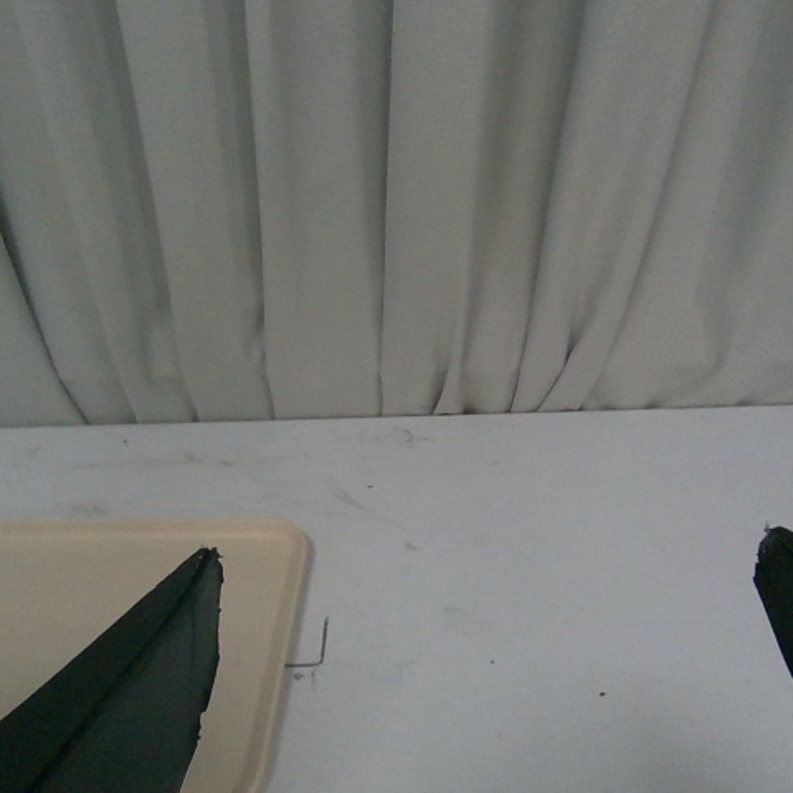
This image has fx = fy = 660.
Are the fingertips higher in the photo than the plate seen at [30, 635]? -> Yes.
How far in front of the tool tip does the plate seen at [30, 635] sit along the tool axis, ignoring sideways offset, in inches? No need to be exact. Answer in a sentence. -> Along where the gripper points, the separation between its tips and the plate seen at [30, 635] is 8in.
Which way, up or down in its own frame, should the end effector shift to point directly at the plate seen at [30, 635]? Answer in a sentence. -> In the end effector's frame, pointing straight at the plate seen at [30, 635] requires the gripper to move down.
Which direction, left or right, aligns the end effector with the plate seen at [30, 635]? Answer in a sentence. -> With the gripper as reference, the plate seen at [30, 635] sits to the left.
